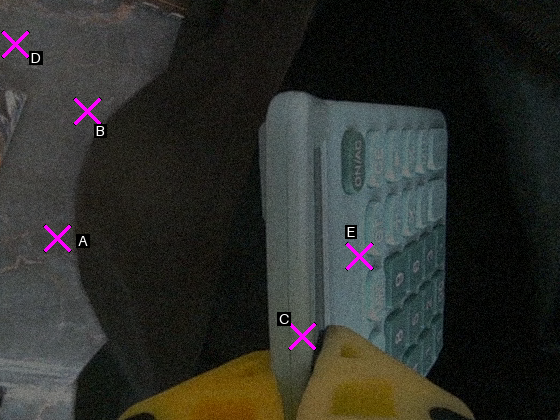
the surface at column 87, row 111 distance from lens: 0.286 meters.
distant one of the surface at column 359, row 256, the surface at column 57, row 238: The surface at column 57, row 238.
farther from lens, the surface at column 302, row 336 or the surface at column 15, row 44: The surface at column 15, row 44.
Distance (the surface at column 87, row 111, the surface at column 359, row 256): 0.241 meters.
